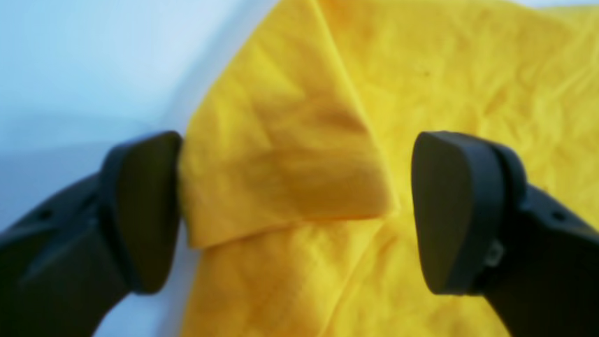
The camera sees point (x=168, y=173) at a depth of 9.8 centimetres.
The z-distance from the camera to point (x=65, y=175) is 12.1 centimetres.
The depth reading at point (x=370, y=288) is 14.4 centimetres.
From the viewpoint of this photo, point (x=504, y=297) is 7.6 centimetres away.
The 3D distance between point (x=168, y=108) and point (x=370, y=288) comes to 9.8 centimetres.
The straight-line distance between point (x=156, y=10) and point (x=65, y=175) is 6.3 centimetres.
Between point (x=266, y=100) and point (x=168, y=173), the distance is 3.5 centimetres.
